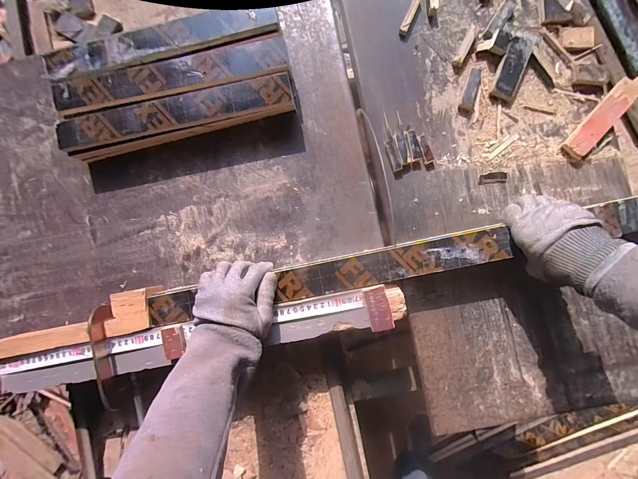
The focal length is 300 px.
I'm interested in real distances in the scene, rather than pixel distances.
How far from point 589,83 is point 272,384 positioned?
0.731 metres

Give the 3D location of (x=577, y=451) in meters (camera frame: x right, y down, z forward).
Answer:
(0.983, 0.806, 1.123)

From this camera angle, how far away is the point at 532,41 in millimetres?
458

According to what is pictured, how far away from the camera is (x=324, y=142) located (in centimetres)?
48.9

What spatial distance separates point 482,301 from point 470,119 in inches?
11.61

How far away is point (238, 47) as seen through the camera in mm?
442

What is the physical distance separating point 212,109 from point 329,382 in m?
0.492

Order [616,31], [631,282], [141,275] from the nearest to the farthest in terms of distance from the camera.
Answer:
[631,282]
[141,275]
[616,31]

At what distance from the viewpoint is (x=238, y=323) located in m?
0.379

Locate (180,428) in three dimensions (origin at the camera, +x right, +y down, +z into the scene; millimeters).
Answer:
(-134, 183, 285)

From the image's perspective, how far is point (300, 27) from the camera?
0.492 m

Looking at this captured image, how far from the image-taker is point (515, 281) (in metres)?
0.469

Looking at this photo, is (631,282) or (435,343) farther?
(435,343)

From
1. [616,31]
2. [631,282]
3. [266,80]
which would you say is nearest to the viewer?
[631,282]

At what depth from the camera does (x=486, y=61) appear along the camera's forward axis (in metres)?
0.480

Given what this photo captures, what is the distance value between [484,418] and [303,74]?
2.055 feet

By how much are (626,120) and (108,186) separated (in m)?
1.760

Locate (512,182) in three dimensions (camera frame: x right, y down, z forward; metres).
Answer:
(0.312, -0.092, 0.477)

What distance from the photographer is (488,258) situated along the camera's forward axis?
1.373 ft

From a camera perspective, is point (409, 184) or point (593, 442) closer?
point (409, 184)

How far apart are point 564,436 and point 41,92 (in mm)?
1828

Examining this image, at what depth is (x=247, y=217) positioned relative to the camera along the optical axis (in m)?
0.495

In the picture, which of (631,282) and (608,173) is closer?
(631,282)
